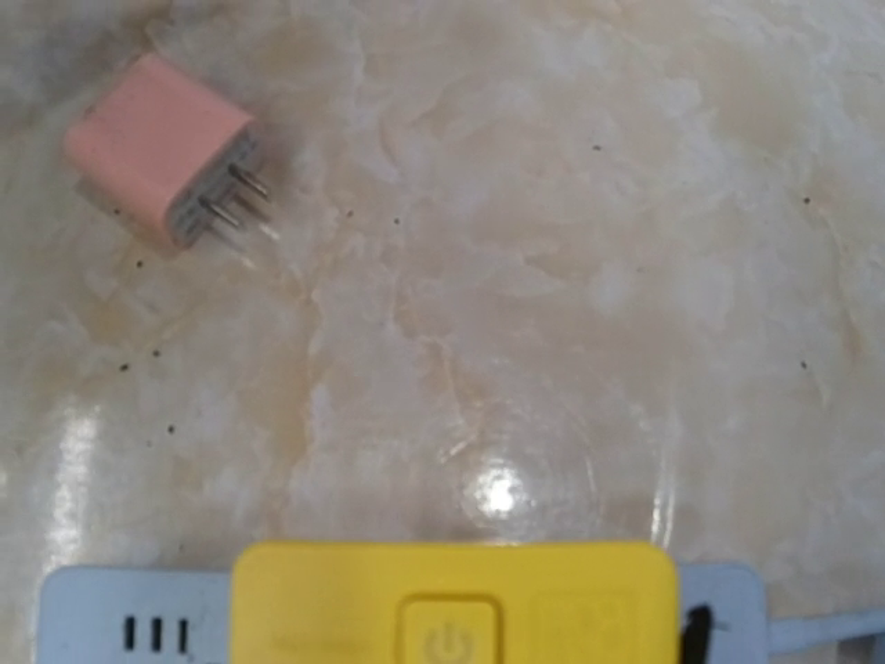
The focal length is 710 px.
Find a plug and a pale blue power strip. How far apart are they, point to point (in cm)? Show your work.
Plug: at (163, 145), depth ≈ 18.3 cm
Pale blue power strip: at (103, 614), depth ≈ 14.5 cm
Gap in the image plane ≈ 11.5 cm
Depth gap = 18.3 - 14.5 = 3.8 cm
Total distance = √(gap in the image plane² + depth gap²) = √(11.5² + 3.8²) = 12.1 cm
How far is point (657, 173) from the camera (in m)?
0.223
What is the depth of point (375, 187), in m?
0.213
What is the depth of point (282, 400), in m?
0.191
